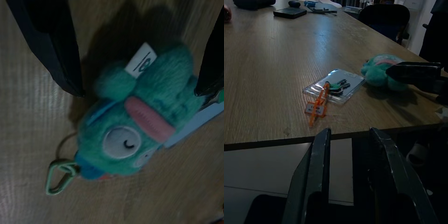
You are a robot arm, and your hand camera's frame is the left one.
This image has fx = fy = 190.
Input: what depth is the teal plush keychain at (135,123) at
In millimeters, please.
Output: The camera is 112 mm from the teal plush keychain at (135,123).
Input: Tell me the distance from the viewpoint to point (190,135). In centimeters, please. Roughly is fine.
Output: That's 21 cm.
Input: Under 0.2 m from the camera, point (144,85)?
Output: yes
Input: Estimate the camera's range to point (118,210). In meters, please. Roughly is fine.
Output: I'd estimate 0.26 m.
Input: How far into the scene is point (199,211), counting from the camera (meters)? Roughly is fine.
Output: 0.39 m.
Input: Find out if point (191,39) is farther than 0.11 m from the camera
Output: yes
